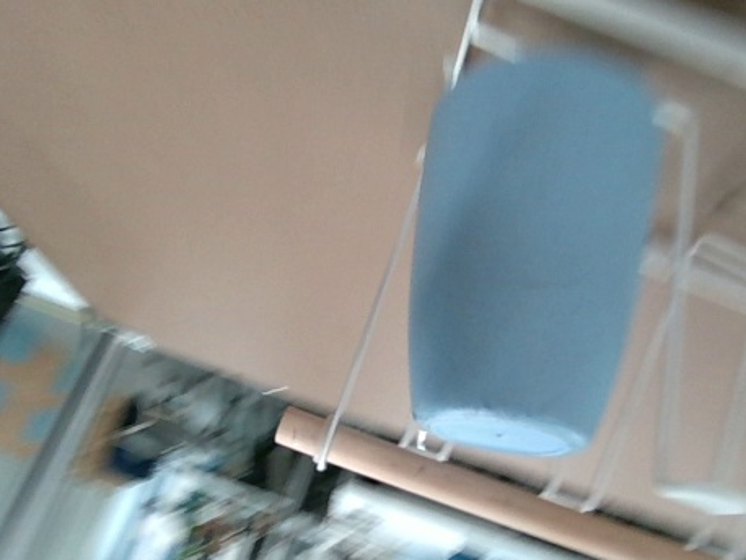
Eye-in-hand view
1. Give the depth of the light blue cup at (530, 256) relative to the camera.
6.5 inches
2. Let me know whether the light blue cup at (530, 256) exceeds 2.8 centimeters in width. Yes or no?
yes
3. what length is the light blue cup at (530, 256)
4.5 inches
